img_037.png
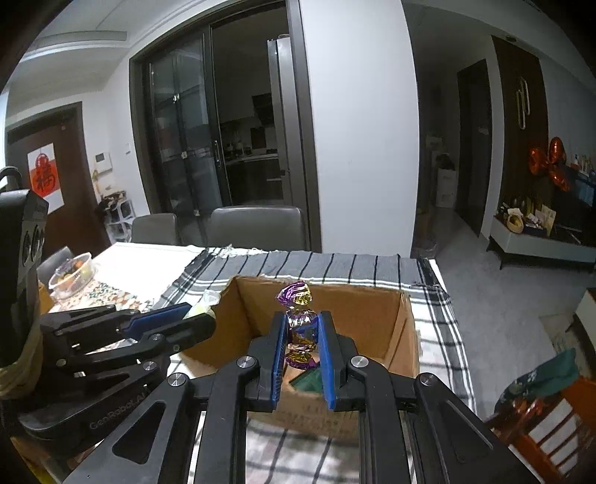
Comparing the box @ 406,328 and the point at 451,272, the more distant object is the point at 451,272.
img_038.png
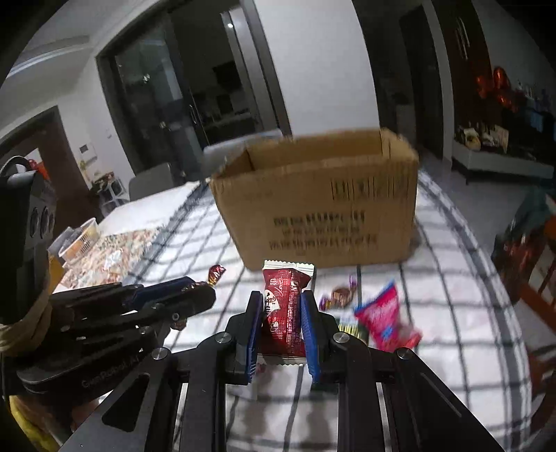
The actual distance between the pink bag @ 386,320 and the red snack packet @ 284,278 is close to 127mm.
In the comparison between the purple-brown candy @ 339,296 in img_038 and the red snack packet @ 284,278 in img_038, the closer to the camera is the red snack packet.
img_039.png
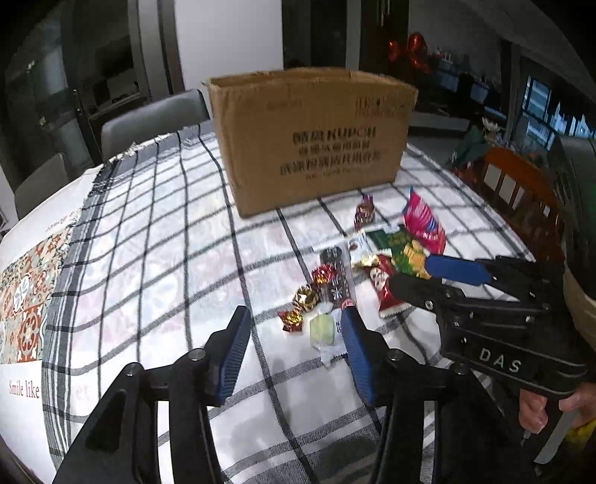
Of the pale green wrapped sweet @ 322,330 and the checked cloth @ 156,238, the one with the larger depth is the checked cloth.
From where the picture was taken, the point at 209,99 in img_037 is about 1240mm away.
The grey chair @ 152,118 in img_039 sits 524mm from the camera.
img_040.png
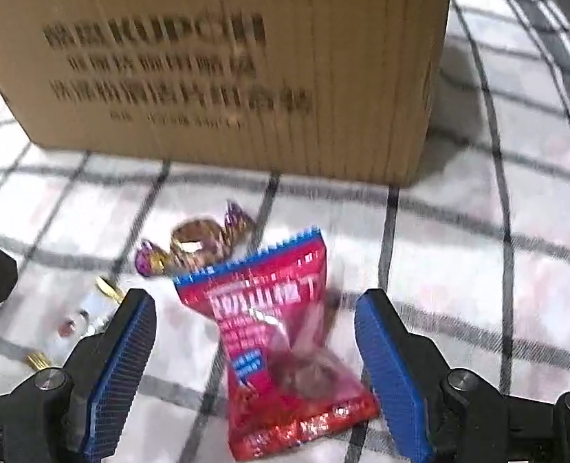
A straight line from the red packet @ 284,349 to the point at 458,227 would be 104mm long.
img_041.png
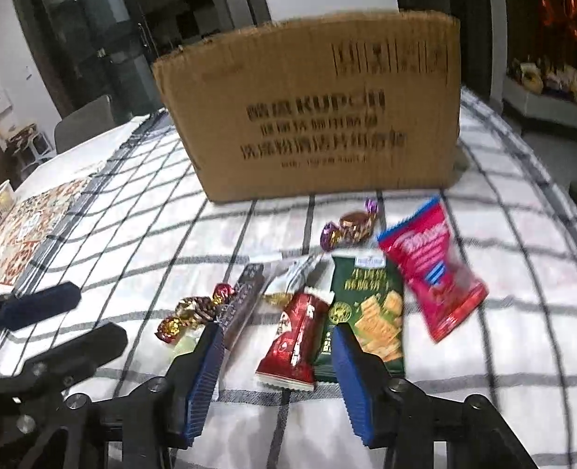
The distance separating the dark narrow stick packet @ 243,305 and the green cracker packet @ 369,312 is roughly 78mm.
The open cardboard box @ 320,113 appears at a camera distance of 200mm.
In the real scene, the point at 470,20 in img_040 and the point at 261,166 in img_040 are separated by 217mm, point to point.
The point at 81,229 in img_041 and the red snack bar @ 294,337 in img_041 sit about 353mm from each other.
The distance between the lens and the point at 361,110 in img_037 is 1027mm.
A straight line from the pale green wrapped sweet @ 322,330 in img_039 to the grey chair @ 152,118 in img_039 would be 733mm long.
